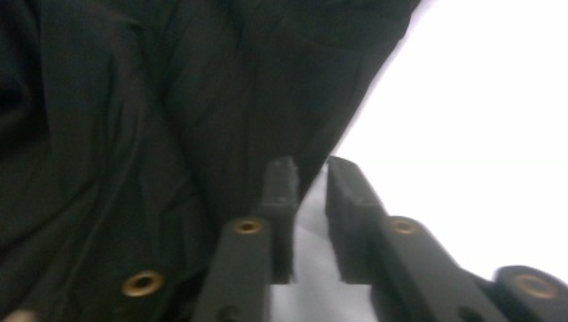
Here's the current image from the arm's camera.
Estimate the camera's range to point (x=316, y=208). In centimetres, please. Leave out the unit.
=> 9.7
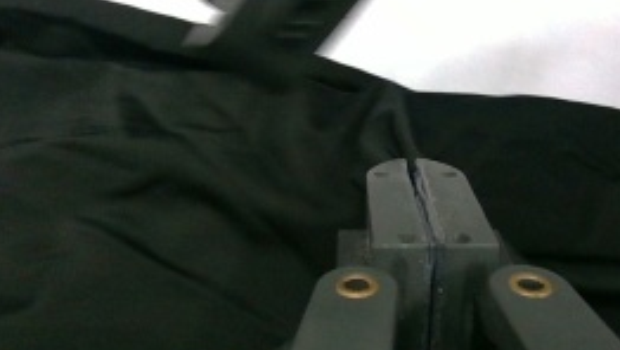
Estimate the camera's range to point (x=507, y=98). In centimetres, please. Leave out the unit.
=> 17.4
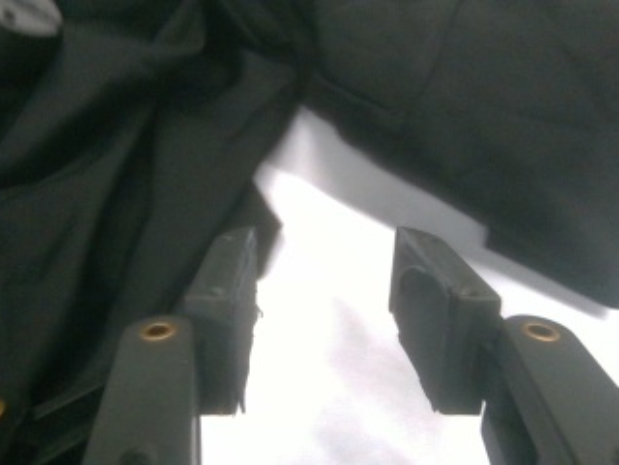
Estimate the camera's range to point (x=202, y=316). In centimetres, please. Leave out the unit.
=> 6.9
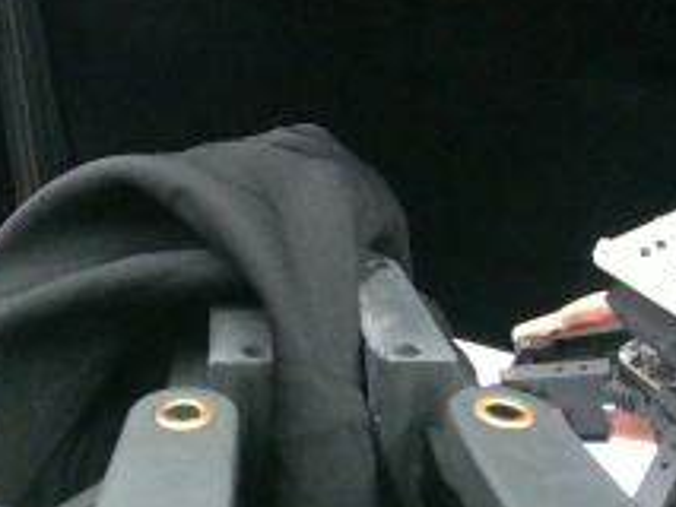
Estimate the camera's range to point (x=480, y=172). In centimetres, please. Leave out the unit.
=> 110.2
